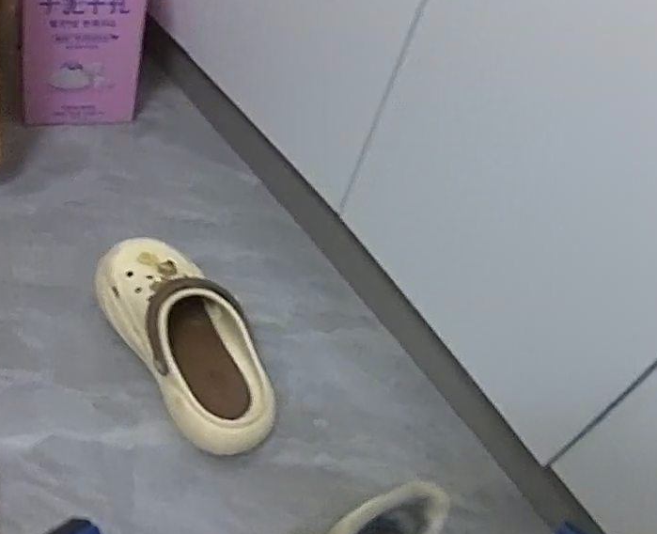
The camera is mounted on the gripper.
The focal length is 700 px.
The camera sees the white wall panels at (622, 70) at a depth of 46 centimetres.
The camera sees the pink carton at (84, 23) at a depth of 81 centimetres.
The camera sees the spot at pixel (3, 307) at a depth of 70 centimetres.
The camera sees the spot at pixel (489, 310) at a depth of 64 centimetres.
